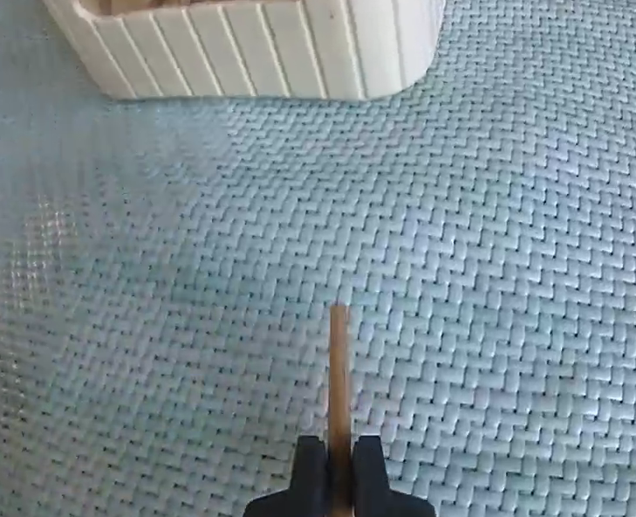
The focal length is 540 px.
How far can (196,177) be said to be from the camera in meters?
0.196

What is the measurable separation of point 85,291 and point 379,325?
106 millimetres

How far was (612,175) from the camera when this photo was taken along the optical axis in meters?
0.163

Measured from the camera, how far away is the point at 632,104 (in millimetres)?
176

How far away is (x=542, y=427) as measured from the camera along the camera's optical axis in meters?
0.129

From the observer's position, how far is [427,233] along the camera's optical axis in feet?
0.539

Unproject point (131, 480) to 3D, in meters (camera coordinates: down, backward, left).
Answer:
(0.065, -0.143, 0.056)

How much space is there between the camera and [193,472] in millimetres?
142

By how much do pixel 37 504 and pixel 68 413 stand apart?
0.033 meters

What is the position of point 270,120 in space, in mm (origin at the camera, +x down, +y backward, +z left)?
(-54, -203, 19)

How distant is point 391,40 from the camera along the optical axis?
164mm

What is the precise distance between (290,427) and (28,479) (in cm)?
9.3

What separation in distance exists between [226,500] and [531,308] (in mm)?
103

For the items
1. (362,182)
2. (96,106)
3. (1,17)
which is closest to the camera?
(362,182)

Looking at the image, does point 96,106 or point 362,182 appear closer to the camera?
point 362,182

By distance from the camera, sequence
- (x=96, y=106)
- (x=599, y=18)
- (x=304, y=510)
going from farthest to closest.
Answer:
(x=96, y=106) → (x=599, y=18) → (x=304, y=510)

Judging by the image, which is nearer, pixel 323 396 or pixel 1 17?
pixel 323 396

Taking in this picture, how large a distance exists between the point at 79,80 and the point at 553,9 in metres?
0.236

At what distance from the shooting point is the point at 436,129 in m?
0.185

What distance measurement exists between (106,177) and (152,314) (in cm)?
7.2

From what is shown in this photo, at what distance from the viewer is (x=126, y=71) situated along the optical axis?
0.216 metres

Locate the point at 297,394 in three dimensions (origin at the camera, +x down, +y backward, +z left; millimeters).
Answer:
(38, -147, 6)

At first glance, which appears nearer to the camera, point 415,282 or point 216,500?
point 216,500
